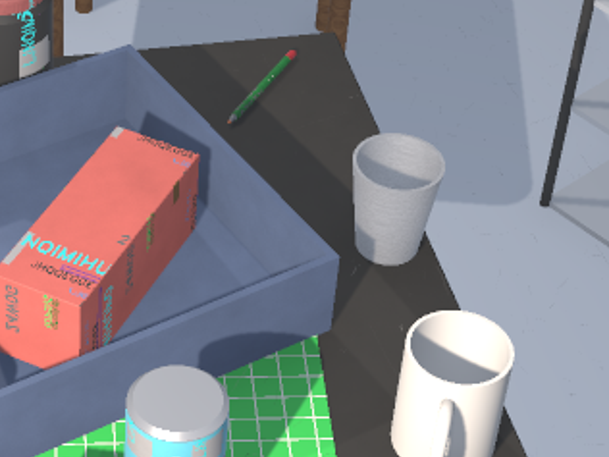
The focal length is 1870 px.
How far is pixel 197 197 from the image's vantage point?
4.984ft

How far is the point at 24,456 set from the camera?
129.4cm

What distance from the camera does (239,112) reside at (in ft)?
5.256

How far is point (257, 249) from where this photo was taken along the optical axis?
1465 millimetres

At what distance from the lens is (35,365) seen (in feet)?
4.471

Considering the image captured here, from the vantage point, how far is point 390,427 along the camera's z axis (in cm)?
135.3

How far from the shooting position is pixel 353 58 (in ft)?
9.495

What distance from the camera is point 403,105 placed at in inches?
110.89
